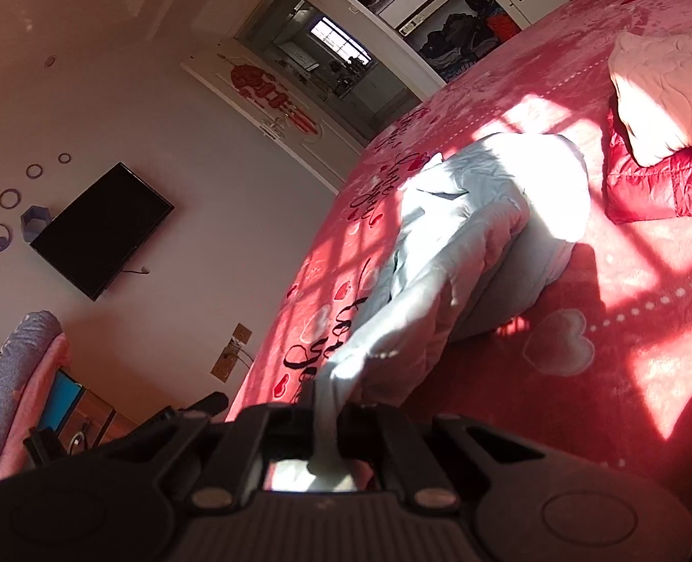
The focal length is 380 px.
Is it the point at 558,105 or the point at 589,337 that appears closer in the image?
the point at 589,337

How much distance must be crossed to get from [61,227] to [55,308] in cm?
35.7

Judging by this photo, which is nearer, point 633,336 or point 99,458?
point 99,458

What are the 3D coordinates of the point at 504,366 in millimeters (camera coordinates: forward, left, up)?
(329, -150, -78)

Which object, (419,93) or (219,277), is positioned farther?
(419,93)

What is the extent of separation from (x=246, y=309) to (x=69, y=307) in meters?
0.895

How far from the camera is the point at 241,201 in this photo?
7.073 ft

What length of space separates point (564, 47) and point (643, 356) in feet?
2.885

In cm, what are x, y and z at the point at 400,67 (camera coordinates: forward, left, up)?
(247.4, -41.9, 157.8)

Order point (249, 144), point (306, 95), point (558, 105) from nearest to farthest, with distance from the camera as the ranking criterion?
point (558, 105) < point (249, 144) < point (306, 95)

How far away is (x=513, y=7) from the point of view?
170.8 cm

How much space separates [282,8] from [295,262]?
8.060ft

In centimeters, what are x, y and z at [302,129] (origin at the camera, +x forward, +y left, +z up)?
(270.9, 31.7, 115.0)

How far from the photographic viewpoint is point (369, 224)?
0.928 meters

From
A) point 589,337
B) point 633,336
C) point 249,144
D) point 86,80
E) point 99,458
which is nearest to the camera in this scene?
point 99,458

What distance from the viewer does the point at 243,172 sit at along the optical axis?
2264mm

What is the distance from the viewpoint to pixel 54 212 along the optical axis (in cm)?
133.3

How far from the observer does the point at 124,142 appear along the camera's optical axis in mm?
1740

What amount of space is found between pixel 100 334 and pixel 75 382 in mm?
408

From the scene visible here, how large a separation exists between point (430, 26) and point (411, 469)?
2.755 meters

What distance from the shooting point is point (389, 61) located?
2.508 metres

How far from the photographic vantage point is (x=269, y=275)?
6.878 ft

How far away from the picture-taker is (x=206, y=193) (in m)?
2.007
